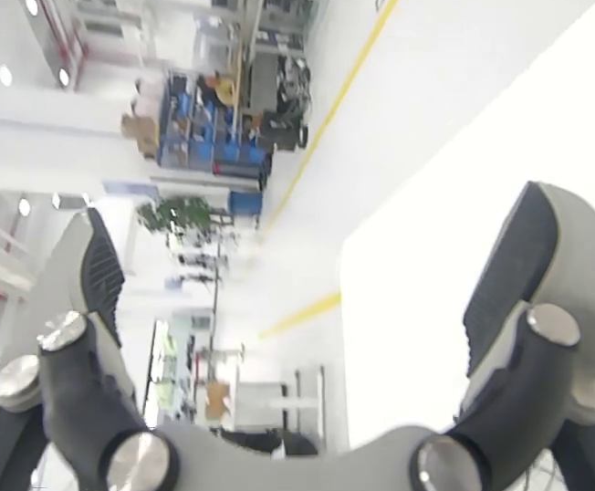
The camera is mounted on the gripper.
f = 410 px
The point at column 359, row 153 and the point at column 289, row 154: which of them is farther from the lens? Answer: The point at column 289, row 154
If you measured from the camera, how much farther would the point at column 125, row 125 be than the point at column 245, row 87? Answer: Approximately 1.1m
Work out how far the point at column 239, row 245 is from the camera's viewpoint. Answer: Approximately 6.9m
How far off is the point at column 427, row 14 from whoever took this picture? Answer: Approximately 1.9m
Is the point at column 453, row 207 less than 0.8m away from where the picture was taken? Write 1 for yes and 0 for no. Answer: 1
Say how far the point at column 239, row 245 is from the point at column 125, row 125. Answer: Approximately 2.6m
